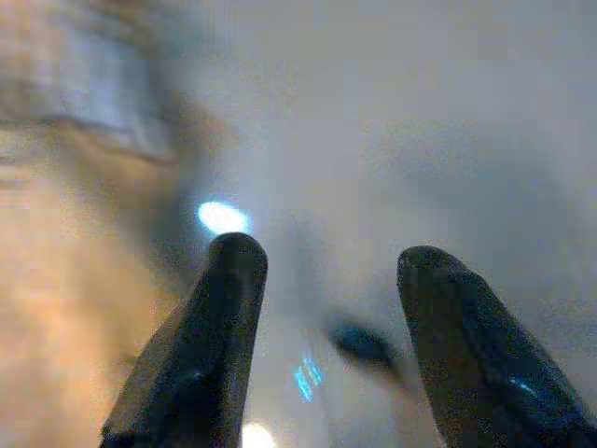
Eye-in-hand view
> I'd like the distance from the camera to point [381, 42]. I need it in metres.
Point [381, 42] has a depth from the camera of 0.849 m.
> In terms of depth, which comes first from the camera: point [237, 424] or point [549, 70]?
The nearer to the camera, of point [237, 424] and point [549, 70], is point [237, 424].
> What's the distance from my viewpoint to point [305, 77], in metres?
The distance between the camera and point [305, 77] comes out to 0.837 m.
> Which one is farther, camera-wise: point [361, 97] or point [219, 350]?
Seen from the camera, of point [361, 97] and point [219, 350] the further one is point [361, 97].
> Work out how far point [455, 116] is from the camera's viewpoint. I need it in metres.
The distance between the camera and point [455, 116] comes out to 0.846 m.
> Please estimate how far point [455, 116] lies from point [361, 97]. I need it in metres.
Taking depth into account, point [455, 116] and point [361, 97] are 0.217 m apart.
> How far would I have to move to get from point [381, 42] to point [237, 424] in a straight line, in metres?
The direct distance between point [381, 42] and point [237, 424] works out to 0.922 m.
